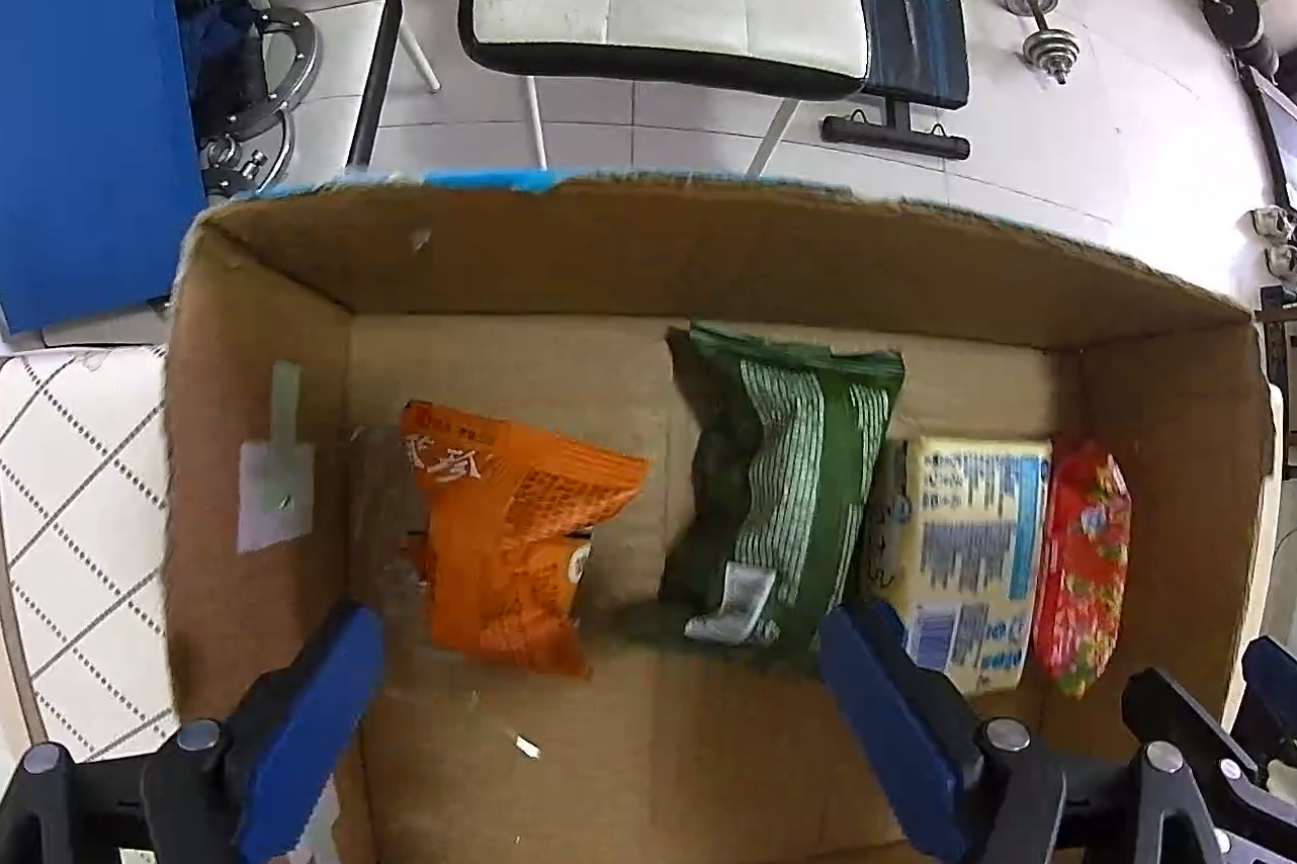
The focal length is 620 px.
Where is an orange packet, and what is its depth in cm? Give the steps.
Location: (512, 495)
Endpoints: (468, 653), (528, 427)
Apparent size = √((528 - 468)² + (653 - 427)²) = 234 px
Physical size ≈ 7.1 cm
Distance = focal length × physical size / apparent size = 620 × 7.1 / 234 = 18.8 cm
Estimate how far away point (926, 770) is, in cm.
6.8
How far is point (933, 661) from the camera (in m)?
0.184
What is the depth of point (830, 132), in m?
0.961
